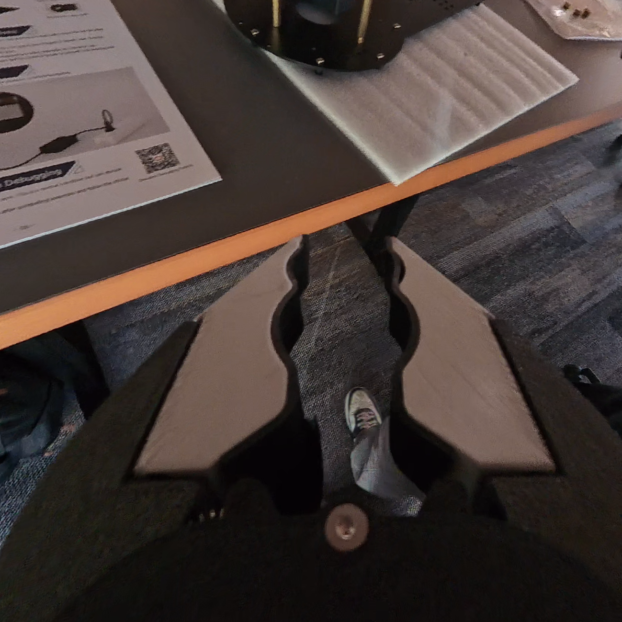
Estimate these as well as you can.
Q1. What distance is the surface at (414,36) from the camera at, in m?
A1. 0.339 m.

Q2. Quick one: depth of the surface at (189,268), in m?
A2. 0.237 m.

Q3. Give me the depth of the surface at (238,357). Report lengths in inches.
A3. 3.4 in.

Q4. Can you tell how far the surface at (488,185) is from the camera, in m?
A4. 1.781 m.

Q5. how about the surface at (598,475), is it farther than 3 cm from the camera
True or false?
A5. True.

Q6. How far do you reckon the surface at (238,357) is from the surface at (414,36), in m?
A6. 0.391 m.

